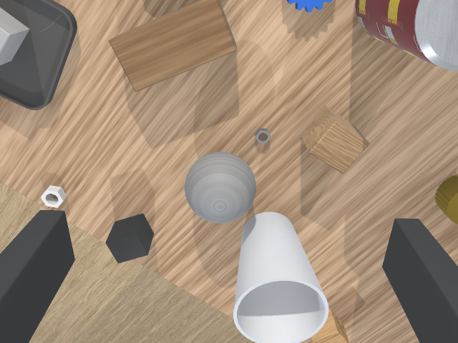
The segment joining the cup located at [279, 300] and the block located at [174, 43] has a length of 26 centimeters.
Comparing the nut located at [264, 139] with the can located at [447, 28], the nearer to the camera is the can.
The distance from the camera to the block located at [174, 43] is 30 centimeters.
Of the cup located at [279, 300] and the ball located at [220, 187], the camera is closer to the ball.
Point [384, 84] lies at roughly 35 centimeters from the camera.
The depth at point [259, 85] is 35 centimeters.
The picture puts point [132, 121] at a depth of 36 centimeters.
